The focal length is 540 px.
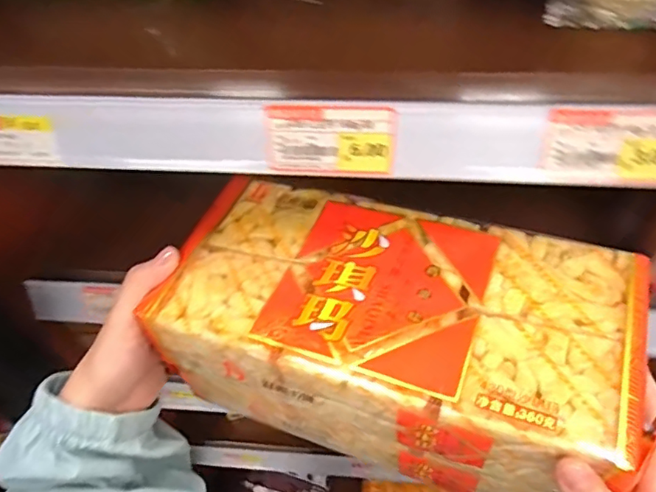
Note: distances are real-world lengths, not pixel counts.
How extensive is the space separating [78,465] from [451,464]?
0.20 m

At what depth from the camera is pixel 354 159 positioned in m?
0.30

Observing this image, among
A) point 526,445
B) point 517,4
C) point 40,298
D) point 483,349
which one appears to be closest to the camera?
point 526,445

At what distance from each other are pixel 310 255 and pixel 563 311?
0.14 meters

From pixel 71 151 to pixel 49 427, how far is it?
6.20 inches

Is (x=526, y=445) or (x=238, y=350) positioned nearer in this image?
(x=526, y=445)

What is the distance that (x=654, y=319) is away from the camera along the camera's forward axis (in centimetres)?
43.7

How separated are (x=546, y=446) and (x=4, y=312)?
54.9 centimetres

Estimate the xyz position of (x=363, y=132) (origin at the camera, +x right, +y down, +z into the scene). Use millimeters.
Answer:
(20, -62, 295)

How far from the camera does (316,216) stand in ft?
1.07

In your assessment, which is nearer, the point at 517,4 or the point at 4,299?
the point at 517,4

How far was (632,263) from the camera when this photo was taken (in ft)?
0.92

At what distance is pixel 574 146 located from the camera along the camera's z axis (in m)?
0.28

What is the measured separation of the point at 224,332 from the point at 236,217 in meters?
0.08

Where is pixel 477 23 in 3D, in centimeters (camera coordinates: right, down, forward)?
(10.0, -14.8, 36.1)

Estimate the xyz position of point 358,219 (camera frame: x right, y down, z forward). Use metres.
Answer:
(0.019, -0.015, 0.322)

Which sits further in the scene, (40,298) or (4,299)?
(4,299)

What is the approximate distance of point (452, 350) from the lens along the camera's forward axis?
0.25 meters

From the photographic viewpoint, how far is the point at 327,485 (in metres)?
1.11

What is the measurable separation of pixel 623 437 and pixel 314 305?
149mm

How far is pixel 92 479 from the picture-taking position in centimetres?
30.6

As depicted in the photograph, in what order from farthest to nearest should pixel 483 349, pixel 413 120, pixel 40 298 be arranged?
pixel 40 298
pixel 413 120
pixel 483 349

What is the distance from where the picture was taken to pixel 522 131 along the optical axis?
0.938 feet
